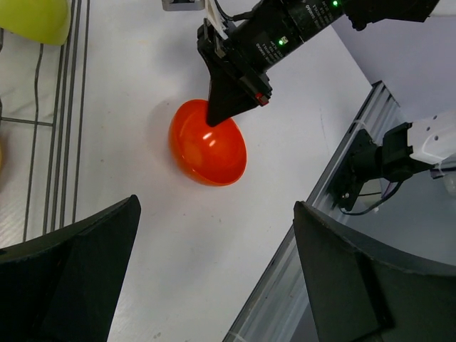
Which side of the image is free of the dish rack near <41, 76>, left or right?

Right

To lose sight of the dish rack near <41, 76> as quickly as possible by panning, which way should the camera go, left or right?

Right

